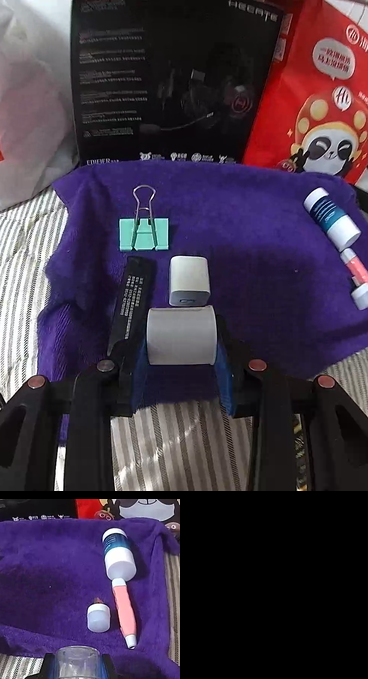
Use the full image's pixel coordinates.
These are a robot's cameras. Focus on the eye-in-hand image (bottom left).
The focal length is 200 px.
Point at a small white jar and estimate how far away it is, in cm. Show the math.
Pixel: (99, 618)
Edge pixels: (98, 603), (98, 632)
Apparent size = 632 - 603 = 29 px
True size ≈ 2.9 cm
Distance = focal length · true size / apparent size = 200 · 2.9 / 29 = 20.0 cm
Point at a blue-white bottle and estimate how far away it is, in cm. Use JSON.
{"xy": [119, 554], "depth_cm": 22.4}
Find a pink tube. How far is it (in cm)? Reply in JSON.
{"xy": [124, 612], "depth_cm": 20.2}
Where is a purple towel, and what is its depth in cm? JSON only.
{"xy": [48, 583], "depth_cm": 25.8}
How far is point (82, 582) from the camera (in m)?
0.25
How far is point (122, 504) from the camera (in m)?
0.27
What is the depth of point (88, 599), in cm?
23.3
